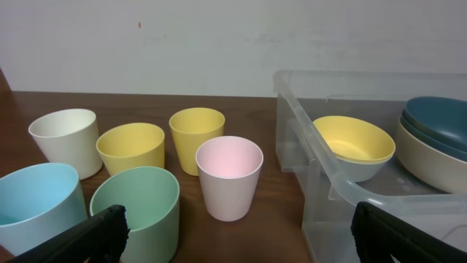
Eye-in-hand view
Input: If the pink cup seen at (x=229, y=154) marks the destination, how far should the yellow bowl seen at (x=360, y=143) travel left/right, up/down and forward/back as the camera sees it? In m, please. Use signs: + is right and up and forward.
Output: (-0.208, -0.010, -0.073)
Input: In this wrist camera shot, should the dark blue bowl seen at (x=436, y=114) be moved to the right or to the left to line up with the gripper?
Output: left
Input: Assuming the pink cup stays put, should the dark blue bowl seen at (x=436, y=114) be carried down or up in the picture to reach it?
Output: down
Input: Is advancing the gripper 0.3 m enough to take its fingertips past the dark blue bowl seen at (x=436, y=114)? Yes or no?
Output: yes
